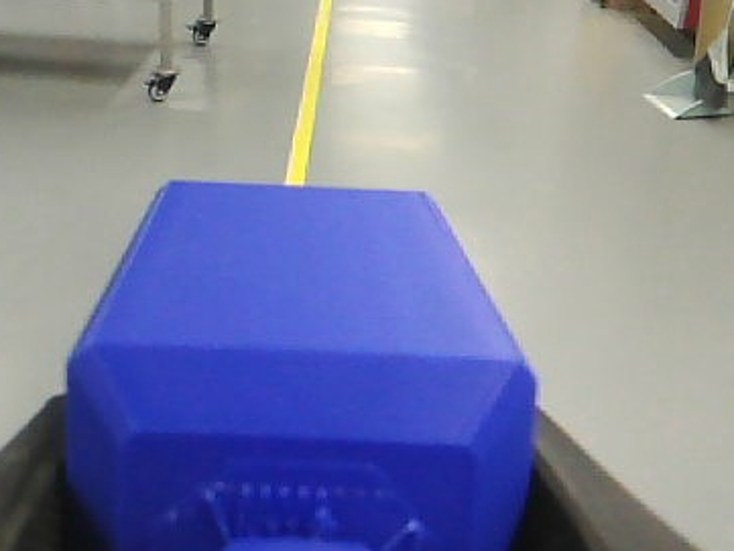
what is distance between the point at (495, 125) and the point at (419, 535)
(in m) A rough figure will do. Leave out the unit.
3.3

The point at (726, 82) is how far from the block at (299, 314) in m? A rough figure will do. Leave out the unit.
3.6

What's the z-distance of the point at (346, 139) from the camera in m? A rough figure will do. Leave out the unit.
3.1

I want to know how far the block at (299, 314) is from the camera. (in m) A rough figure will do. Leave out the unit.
0.1

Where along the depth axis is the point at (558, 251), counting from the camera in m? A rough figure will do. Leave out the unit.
2.5

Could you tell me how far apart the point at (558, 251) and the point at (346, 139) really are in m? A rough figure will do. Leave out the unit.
0.9

